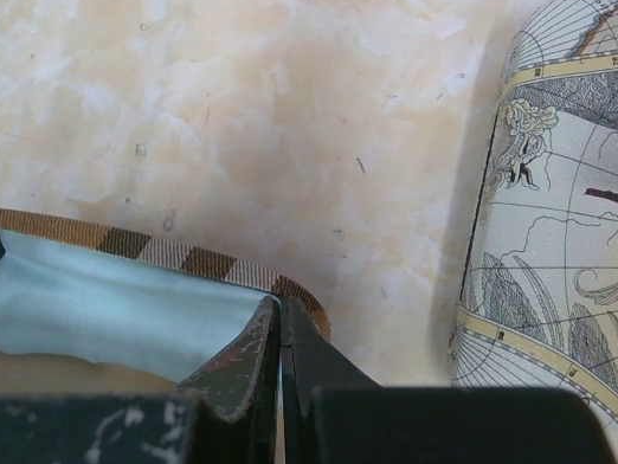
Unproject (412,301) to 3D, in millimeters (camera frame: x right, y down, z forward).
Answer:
(43, 29, 193)

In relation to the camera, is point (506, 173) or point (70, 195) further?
point (70, 195)

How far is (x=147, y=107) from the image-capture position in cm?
22.3

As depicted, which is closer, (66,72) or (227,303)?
(227,303)

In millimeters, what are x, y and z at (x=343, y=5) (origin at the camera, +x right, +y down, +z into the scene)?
(16, -102, 211)

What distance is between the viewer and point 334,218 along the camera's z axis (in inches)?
7.94

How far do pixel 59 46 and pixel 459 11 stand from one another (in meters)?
0.196

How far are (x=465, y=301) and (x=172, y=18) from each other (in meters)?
0.187

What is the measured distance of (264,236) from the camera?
0.206m

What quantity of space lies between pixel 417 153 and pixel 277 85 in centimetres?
7.0

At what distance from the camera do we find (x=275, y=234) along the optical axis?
20.5cm

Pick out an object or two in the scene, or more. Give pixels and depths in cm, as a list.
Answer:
- map case (574, 192): 15.0 cm

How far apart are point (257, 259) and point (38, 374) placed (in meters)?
0.106

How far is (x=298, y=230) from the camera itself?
20.4 cm

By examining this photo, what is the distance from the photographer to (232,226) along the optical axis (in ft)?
0.686

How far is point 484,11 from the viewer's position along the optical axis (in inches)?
7.88

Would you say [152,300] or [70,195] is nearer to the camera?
[152,300]

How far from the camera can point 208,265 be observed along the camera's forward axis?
6.04 inches
